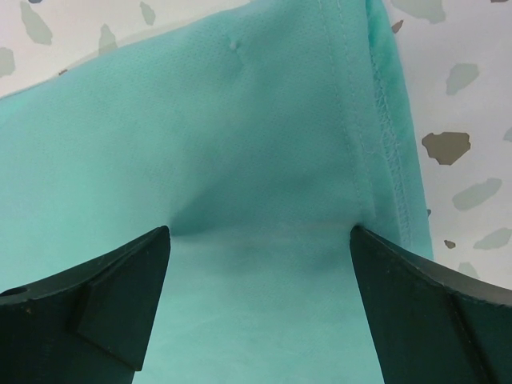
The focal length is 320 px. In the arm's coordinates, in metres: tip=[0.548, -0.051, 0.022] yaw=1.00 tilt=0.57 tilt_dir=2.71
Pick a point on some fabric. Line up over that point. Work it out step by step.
Fabric: at (250, 130)
Where the gripper would land: (260, 230)
Gap right in the image ≈ -0.005 m
Gap up in the image ≈ 0.048 m
Image right, in the arm's axes = (cos(yaw), sin(yaw)) = (cos(1.00), sin(1.00)) = (0.540, 0.841)
Image up, in the arm's axes = (-sin(yaw), cos(yaw)) = (-0.841, 0.540)
Move = gap right × image right + gap up × image up = -0.005 × (0.540, 0.841) + 0.048 × (-0.841, 0.540) = (-0.043, 0.022) m
Target = tip + move = (0.548, -0.051) + (-0.043, 0.022) = (0.505, -0.029) m
Length of the move = √((-0.043)² + 0.022²) = 0.048 m
Lined up already (within 0.02 m)? 0.048 ≥ 0.02, so no
